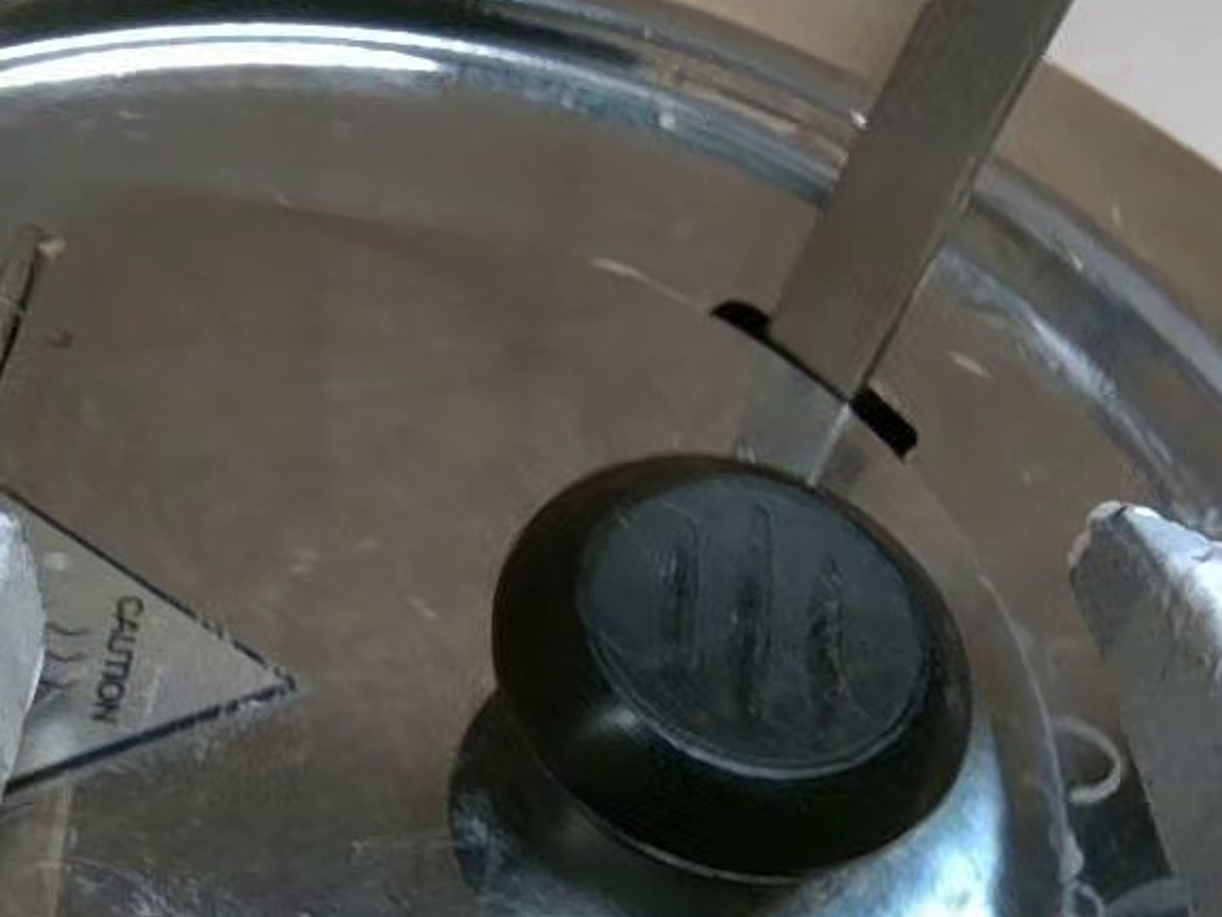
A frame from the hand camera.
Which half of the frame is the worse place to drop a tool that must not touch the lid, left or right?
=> left
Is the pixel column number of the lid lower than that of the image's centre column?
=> yes
